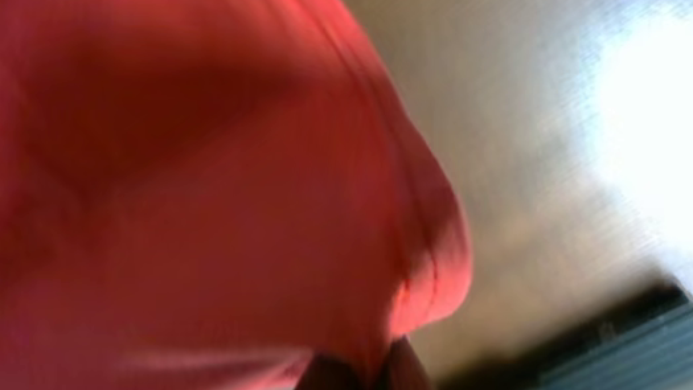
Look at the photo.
How far is pixel (462, 105) from me, looking through this camera? Roughly 21.2 centimeters
Depth of pixel (82, 117) from the viewer? Roughly 20.4 centimeters
the depth at pixel (519, 87)? Roughly 20.5 centimeters
